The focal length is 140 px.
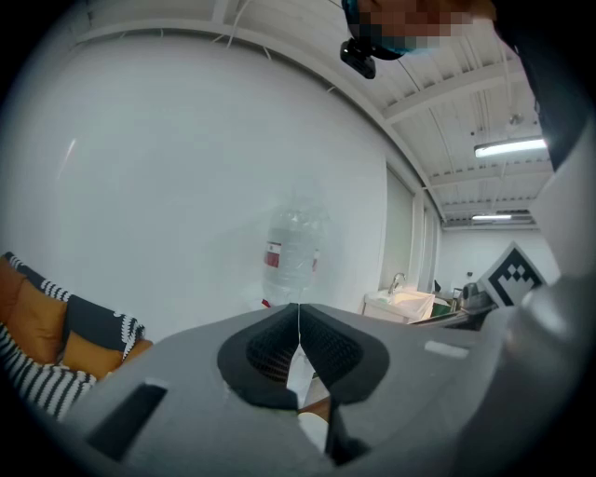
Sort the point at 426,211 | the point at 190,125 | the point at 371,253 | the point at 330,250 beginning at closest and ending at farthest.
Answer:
the point at 190,125 < the point at 330,250 < the point at 371,253 < the point at 426,211

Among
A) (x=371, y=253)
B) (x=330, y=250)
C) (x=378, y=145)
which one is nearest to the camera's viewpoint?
(x=330, y=250)

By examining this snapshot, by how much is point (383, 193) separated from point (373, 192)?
0.222m

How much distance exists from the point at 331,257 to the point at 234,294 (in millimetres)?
658

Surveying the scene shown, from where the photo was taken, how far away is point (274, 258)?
0.566m

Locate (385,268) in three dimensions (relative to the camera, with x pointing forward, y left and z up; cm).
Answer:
(166.6, -114.7, -44.4)

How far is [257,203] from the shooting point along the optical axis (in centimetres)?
73.2

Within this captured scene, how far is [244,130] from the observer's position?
2.251 feet

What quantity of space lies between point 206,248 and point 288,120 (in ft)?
3.169

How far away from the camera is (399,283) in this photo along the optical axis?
4.846 ft

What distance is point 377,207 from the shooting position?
1324 mm

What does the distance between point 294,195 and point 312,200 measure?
211 millimetres

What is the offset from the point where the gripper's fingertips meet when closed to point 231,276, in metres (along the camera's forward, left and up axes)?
(0.551, 0.347, -0.155)

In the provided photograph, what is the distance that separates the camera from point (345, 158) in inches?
42.92

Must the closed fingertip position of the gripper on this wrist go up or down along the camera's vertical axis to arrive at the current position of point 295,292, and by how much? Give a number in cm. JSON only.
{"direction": "down", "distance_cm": 18.1}

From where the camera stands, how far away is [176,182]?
530 millimetres

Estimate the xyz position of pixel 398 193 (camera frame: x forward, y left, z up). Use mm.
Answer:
(2009, -1660, 699)

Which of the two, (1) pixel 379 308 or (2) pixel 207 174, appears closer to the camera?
(2) pixel 207 174

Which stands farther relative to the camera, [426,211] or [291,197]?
[426,211]

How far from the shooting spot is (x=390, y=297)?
1.278 meters

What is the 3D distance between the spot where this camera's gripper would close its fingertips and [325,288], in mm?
911

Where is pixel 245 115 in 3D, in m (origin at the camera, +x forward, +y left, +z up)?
(0.681, 0.325, 0.741)

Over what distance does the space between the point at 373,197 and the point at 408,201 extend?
5.651 ft

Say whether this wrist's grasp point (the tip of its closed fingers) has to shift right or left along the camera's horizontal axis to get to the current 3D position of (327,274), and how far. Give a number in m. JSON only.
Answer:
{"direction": "right", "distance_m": 0.195}

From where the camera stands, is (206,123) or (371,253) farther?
(371,253)

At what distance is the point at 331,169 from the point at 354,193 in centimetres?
29.9

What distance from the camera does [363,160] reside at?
1229mm
